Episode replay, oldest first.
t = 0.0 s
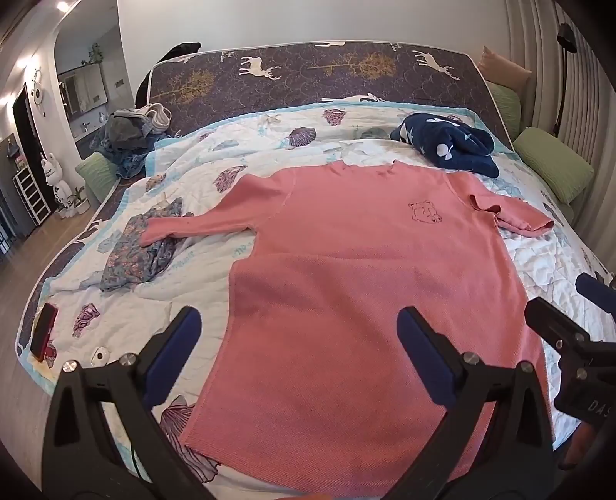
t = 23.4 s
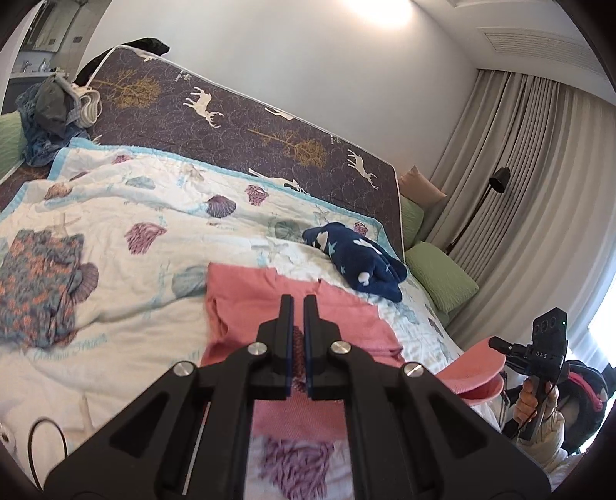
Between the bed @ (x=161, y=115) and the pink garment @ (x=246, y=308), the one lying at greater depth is the bed.
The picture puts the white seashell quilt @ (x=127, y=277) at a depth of 35.8 centimeters.
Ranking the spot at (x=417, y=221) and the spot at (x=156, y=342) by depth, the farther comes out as the spot at (x=417, y=221).
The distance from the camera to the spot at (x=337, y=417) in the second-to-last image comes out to 15.2 centimeters.
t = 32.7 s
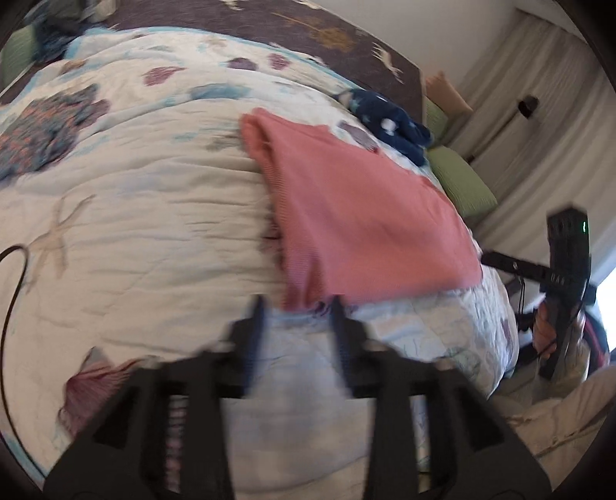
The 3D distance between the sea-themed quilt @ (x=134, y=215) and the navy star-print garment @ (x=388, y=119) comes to 53.8 centimeters.
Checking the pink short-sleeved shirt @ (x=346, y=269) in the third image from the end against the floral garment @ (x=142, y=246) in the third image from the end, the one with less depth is the pink short-sleeved shirt.
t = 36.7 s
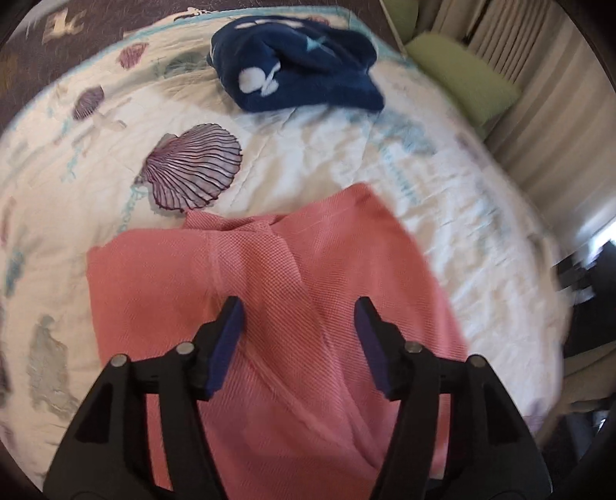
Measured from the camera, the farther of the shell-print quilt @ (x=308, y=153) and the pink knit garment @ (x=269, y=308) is the shell-print quilt.
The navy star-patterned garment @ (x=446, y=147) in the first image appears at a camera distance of 41.0 centimeters.
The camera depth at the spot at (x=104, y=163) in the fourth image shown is 19.2 centimeters.
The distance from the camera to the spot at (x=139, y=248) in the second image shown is 41.9 centimeters.
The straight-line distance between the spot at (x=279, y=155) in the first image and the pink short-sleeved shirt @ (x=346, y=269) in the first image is 42.7 centimeters.
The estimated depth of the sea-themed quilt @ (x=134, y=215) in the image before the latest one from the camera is 15.2 centimeters.
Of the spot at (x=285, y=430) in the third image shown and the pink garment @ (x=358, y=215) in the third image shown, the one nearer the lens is the spot at (x=285, y=430) in the third image shown.
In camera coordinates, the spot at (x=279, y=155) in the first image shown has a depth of 57.7 centimeters.
